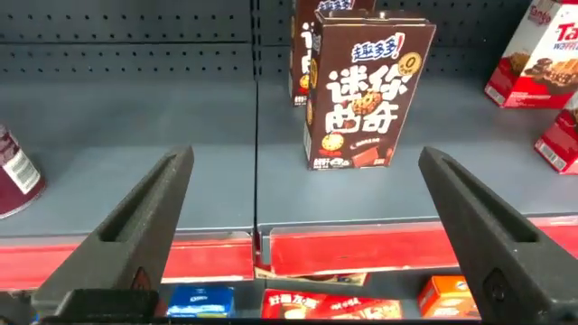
Depth to the spot at pixel (454,83), please. (Unit: centimetres) No need to be exact. Leave out the unit. 47
Distance of the spot at pixel (90,93) from the lens, in centimetres? No need to be exact. Leave out the unit. 42
quick check: the spot at pixel (239,216) or the spot at pixel (59,42) closer to cam? spot at pixel (239,216)
What distance separates the spot at pixel (151,256) from the camera, in centimetres? No need to be exact. Leave out the unit. 8
Estimate how far from the lens the spot at pixel (192,88) is. (Unit: centimetres) No need to be exact. Leave out the unit. 44
Find the distance between the spot at pixel (255,246) and the camera. (Unit: centimetres) No need to be exact. Leave out the unit. 27
How far off is the spot at pixel (239,216) from the spot at pixel (454,83), in centimetres? No need to be exact. Leave out the unit. 41
